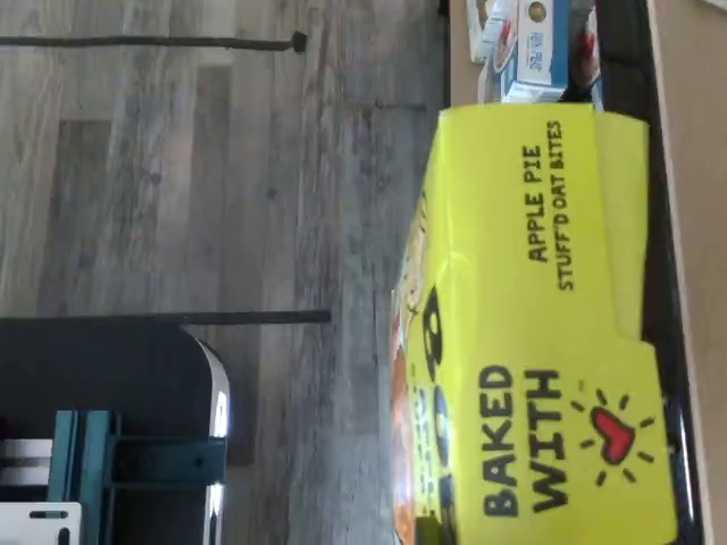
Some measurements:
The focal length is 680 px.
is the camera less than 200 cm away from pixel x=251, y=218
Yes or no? yes
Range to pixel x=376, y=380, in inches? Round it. approx. 39 in
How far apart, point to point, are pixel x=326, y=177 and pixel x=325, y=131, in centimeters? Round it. approx. 8 cm
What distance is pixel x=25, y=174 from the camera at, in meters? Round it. approx. 1.06 m
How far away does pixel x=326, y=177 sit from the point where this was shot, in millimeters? approx. 1065 mm
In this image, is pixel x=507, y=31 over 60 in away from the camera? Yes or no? no
